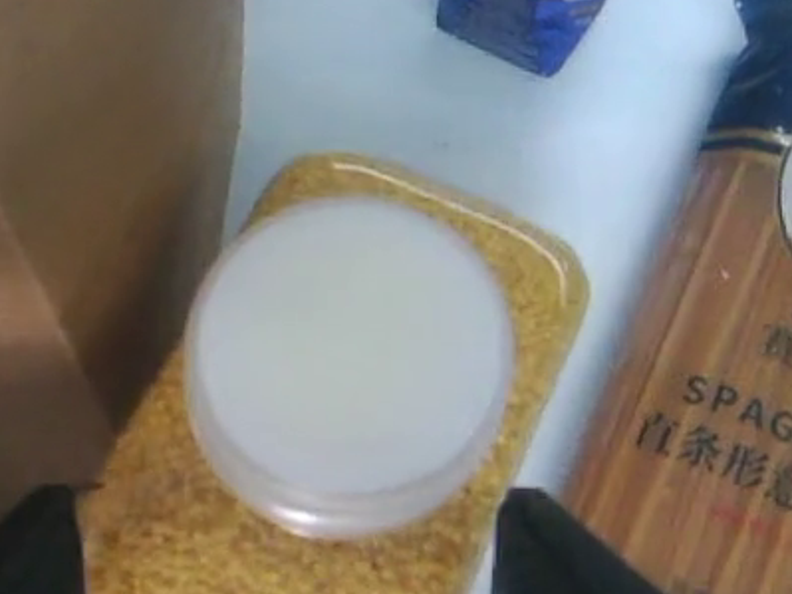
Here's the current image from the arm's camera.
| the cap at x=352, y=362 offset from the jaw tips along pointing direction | 6 millimeters. |
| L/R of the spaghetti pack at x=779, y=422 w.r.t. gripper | Right. |
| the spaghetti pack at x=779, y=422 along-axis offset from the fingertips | 111 millimeters. |
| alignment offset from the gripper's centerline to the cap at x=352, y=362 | Right: 7 millimeters / up: 23 millimeters. |
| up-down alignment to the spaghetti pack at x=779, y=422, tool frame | Down: 40 millimeters. |
